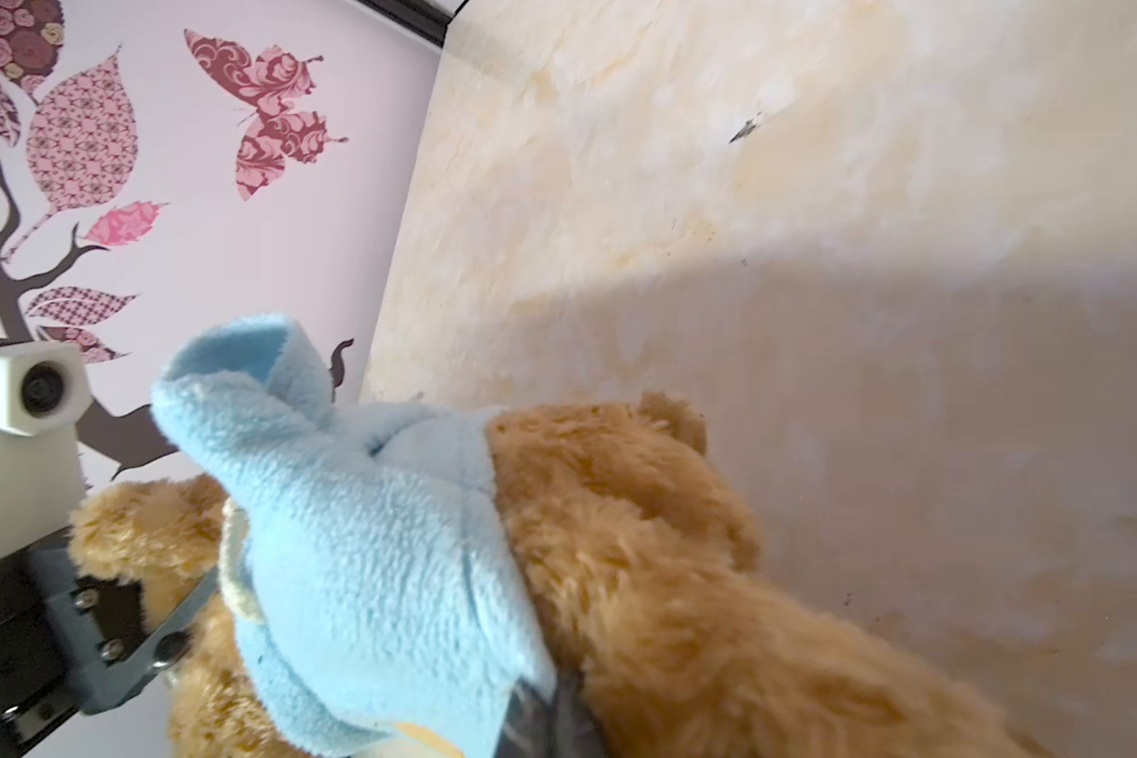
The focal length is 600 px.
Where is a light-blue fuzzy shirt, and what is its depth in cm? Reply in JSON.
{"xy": [398, 631], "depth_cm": 9.6}
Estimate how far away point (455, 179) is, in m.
0.59
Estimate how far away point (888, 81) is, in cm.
20.9
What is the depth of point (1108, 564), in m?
0.13
